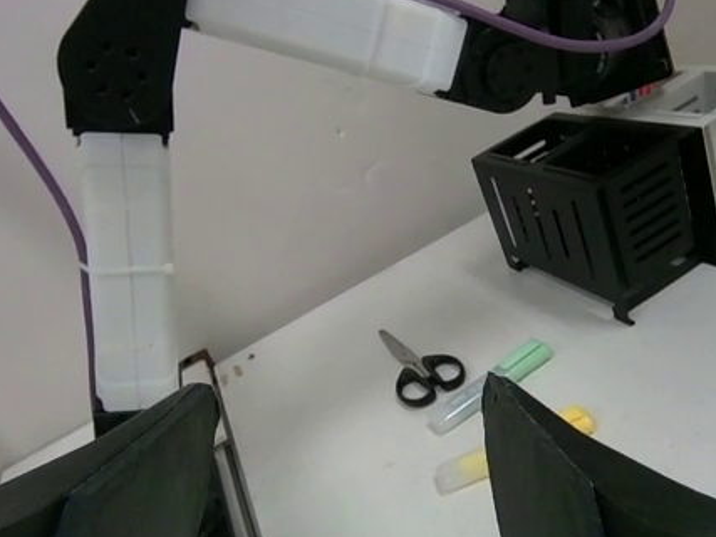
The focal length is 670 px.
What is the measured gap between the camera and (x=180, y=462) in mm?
121

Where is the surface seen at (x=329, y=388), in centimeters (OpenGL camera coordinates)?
(-2.8, -11.9, -65.2)

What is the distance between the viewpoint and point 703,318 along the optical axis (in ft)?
1.687

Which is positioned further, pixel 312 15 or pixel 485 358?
pixel 485 358

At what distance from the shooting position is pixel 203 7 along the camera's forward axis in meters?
0.398

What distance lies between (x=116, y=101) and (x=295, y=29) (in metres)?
0.116

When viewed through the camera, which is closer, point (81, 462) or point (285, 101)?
point (81, 462)

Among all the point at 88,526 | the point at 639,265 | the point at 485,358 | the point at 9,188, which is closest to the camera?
the point at 88,526

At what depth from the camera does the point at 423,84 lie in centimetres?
44.4

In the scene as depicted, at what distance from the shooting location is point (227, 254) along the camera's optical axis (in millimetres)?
810

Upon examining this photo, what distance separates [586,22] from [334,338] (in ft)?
1.351

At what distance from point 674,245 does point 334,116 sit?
42.2cm

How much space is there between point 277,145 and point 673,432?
53.9 centimetres

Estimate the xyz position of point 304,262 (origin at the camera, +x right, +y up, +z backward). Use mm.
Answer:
(-67, 6, -842)

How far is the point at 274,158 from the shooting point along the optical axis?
798 millimetres

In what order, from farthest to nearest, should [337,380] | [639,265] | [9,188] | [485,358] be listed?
1. [9,188]
2. [337,380]
3. [485,358]
4. [639,265]

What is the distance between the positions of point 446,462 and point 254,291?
41.6 cm

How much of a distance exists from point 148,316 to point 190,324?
0.382m

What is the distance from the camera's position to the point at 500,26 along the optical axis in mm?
437

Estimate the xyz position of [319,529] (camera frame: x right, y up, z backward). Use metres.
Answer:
(-0.029, -0.198, -0.491)

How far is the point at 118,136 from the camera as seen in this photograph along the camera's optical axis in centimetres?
41.0

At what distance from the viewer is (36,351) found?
771mm

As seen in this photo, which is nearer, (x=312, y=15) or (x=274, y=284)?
(x=312, y=15)
